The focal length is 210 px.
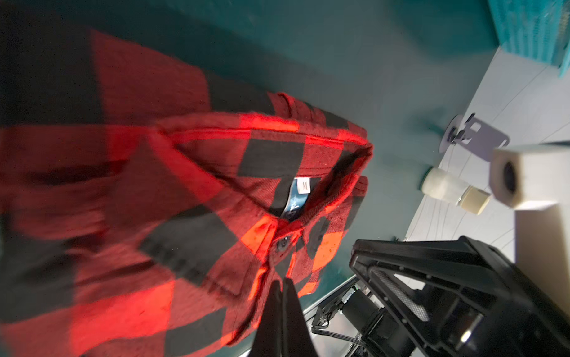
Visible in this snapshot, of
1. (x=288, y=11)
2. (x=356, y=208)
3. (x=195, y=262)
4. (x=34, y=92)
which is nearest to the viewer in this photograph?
(x=34, y=92)

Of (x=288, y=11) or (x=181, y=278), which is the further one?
(x=288, y=11)

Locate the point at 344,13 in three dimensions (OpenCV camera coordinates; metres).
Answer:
(0.044, -0.114, 0.154)

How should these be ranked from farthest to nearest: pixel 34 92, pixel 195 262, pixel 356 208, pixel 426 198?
1. pixel 426 198
2. pixel 356 208
3. pixel 195 262
4. pixel 34 92

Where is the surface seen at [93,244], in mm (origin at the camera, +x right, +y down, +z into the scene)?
(-75, 24, 80)

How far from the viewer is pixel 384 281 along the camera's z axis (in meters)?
0.166

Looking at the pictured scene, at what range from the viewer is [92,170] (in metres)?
0.075

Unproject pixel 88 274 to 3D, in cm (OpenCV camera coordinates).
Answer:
(-8.0, 3.6, 8.3)

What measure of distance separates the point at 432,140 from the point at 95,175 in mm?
486

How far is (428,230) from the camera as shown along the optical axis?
57.2cm

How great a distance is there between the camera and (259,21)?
0.120 meters

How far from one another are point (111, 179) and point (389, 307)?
19.0 centimetres

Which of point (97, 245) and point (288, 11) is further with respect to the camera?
point (288, 11)

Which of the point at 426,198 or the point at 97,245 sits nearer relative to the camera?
the point at 97,245

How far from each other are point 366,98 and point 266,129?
157mm

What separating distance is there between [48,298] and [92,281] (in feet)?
0.042

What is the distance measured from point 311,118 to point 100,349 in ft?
0.509

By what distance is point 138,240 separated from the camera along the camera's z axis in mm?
83

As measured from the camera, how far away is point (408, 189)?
1.456 ft

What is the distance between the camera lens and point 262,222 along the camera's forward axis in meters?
0.124

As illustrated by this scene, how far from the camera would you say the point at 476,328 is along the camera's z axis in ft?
0.414

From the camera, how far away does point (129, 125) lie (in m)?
0.077
